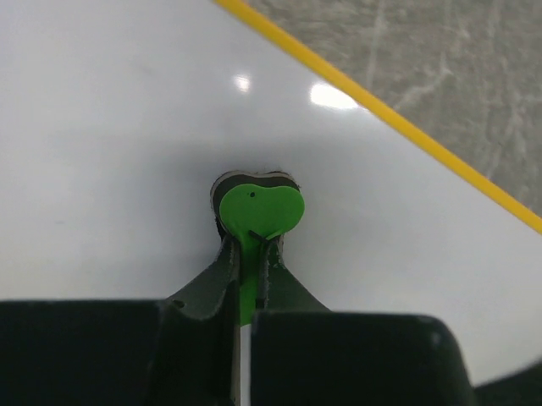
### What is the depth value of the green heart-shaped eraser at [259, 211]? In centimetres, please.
Roughly 13.1 centimetres.

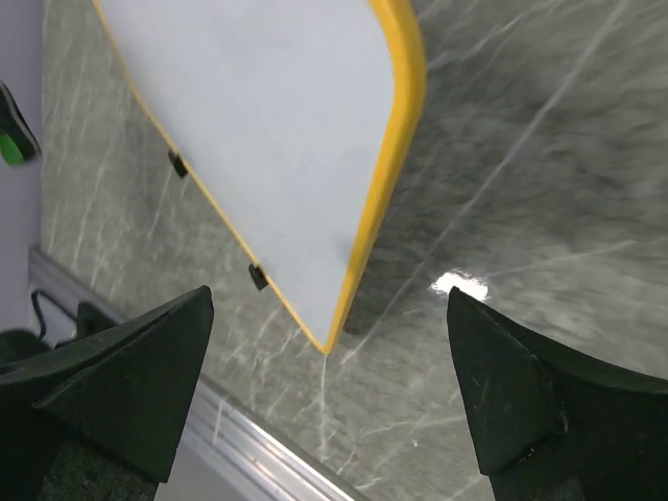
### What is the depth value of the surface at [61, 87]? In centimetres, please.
Roughly 57.6 centimetres.

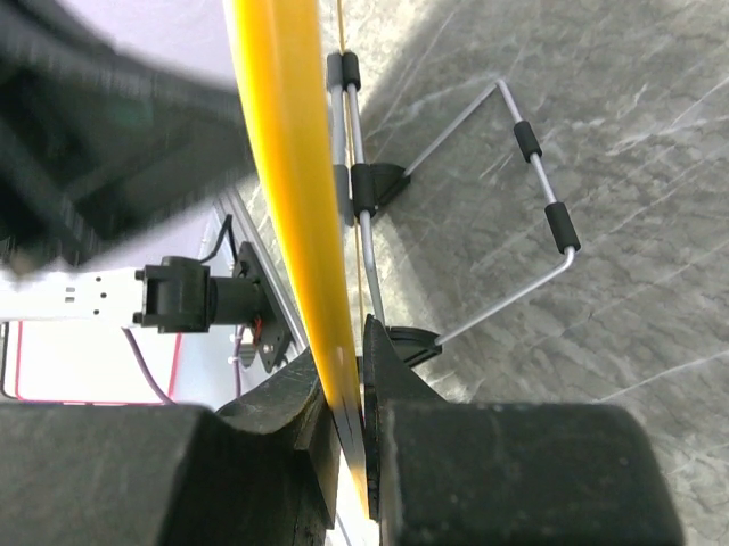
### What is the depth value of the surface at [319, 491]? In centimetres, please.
Roughly 6.3 centimetres.

